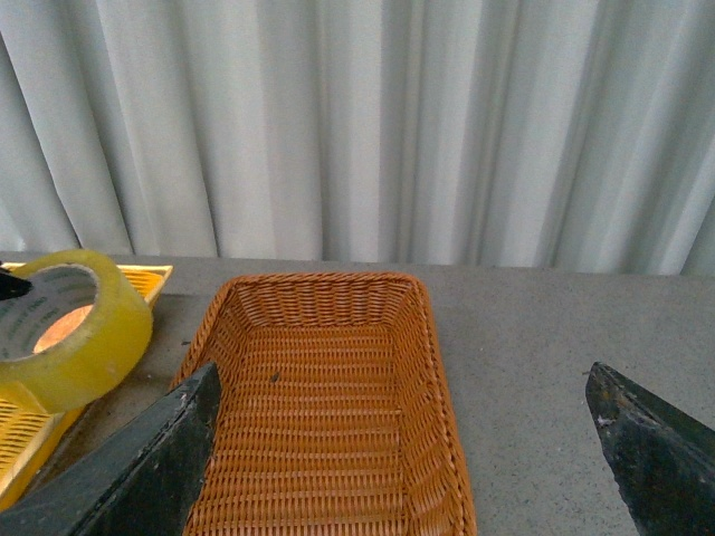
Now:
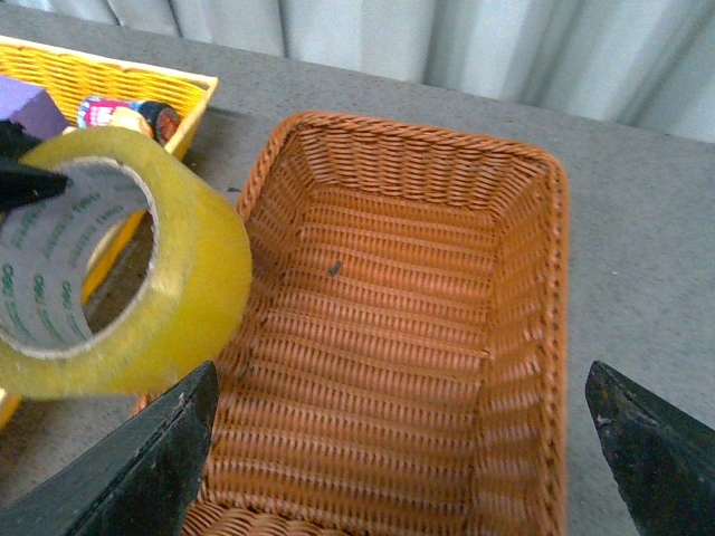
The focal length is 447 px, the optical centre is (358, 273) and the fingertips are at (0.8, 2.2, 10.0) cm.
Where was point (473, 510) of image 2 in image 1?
[412, 519]
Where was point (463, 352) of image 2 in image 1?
[382, 413]
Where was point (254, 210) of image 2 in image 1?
[209, 338]
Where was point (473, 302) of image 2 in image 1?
[383, 380]
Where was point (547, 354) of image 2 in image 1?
[435, 384]
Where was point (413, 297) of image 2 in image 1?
[338, 385]
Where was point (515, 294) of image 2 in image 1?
[409, 363]
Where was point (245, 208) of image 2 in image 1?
[199, 344]
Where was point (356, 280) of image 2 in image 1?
[293, 382]
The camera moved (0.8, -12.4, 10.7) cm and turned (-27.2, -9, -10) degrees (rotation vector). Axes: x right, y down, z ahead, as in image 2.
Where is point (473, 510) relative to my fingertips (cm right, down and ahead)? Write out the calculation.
Same point in image 1: (412, 519)
Lens distortion: small
Without the rotation = (412, 519) rotated by (27.2, 9, 10) degrees = (452, 300)
Disparity in y = 300 - 510 = -210 px
Pixels from centre = 300 - 273 = 27 px
Depth = (focal length × move down - pixels from centre × move ahead) / disparity = (447 × (-12.4) - 27 × 10.7) / (-210) = (-5542.8 - 288.9) / (-210) = -5831.7 / (-210) = 27.8 cm
Right of the camera ≈ 7.2 cm
Down from the camera ≈ 15.0 cm
From the fingertips = (right, down, depth) - fingertips = (7.2, 15.0, 27.8) - (0.8, 2.2, 10.0) = (6.4, 12.8, 17.8) cm
Between the fingers? no
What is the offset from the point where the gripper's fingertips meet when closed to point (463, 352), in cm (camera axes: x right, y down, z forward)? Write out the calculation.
Same point in image 1: (382, 413)
Lens distortion: small
Without the rotation = (382, 413) rotated by (27.2, 9, 10) degrees = (447, 205)
Disparity in y = 205 - 352 = -147 px
Pixels from centre = 205 - 273 = -68 px
Depth = (focal length × move down - pixels from centre × move ahead) / disparity = (447 × (-12.4) - (-68) × 10.7) / (-147) = (-5542.8 - (-727.6)) / (-147) = -4815.2 / (-147) = 32.8 cm
Right of the camera = (x - centre x) × depth / focal length = (463 - 358) × 32.8 / 447 = 7.7 cm
Down from the camera = (y - centre y) × depth / focal length = (352 - 273) × 32.8 / 447 = 5.8 cm
From the fingertips = (right, down, depth) - fingertips = (7.7, 5.8, 32.8) - (0.8, 2.2, 10.0) = (6.9, 3.6, 22.8) cm
Between the fingers? no
